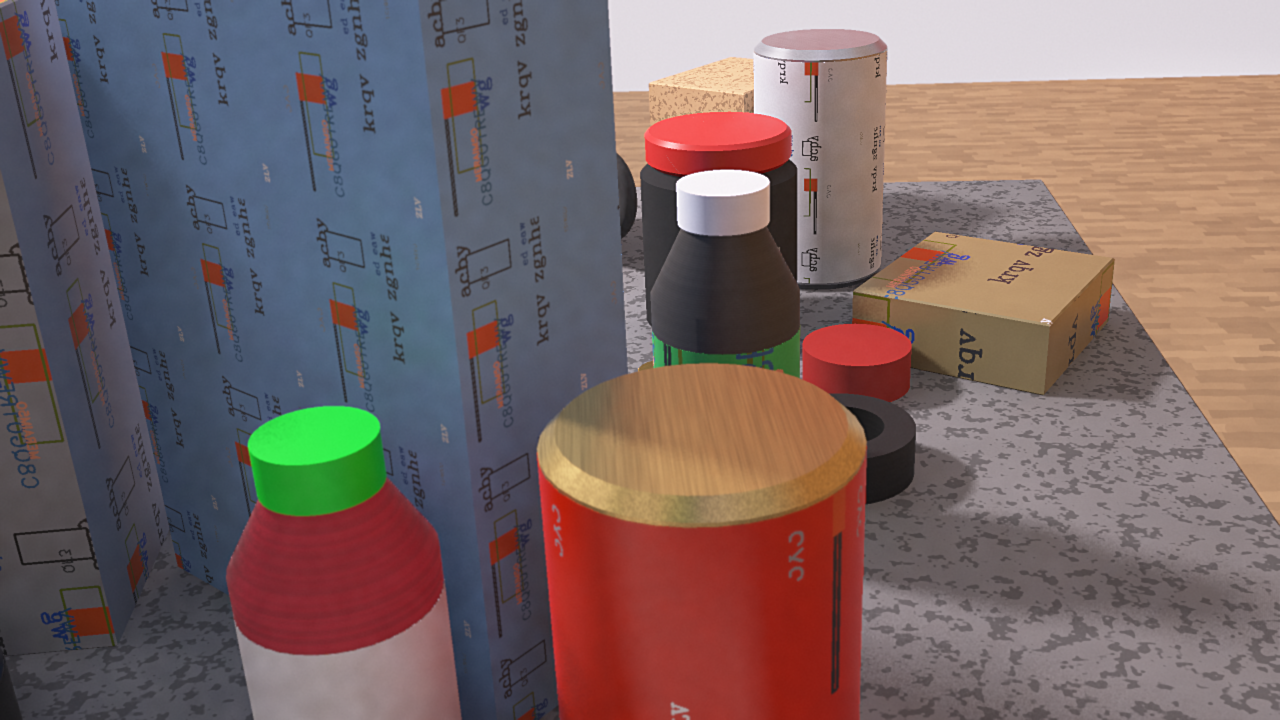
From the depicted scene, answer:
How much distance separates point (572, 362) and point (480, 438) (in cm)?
3.6

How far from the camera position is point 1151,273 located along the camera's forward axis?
3005 mm

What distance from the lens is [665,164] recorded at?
22.94 inches

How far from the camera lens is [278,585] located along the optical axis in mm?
297

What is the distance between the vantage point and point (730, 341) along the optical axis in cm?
42.1

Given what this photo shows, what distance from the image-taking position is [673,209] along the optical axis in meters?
0.584

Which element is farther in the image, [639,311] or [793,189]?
[639,311]

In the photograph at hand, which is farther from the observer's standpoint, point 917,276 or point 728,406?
point 917,276

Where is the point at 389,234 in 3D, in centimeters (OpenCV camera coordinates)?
(-6.0, -3.0, 31.6)

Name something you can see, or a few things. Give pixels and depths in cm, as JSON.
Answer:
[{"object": "cap", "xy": [858, 361], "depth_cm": 54.6}, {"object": "bottle", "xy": [338, 580], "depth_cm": 29.7}]

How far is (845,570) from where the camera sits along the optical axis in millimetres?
286

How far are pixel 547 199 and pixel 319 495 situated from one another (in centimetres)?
9.1

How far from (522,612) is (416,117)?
0.454ft

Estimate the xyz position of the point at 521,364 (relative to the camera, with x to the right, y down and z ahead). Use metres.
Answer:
(-0.030, 0.001, 0.333)

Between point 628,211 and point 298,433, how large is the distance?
40.2 centimetres

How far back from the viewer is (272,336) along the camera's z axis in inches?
14.39

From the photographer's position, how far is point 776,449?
0.928ft

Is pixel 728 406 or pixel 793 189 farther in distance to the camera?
pixel 793 189
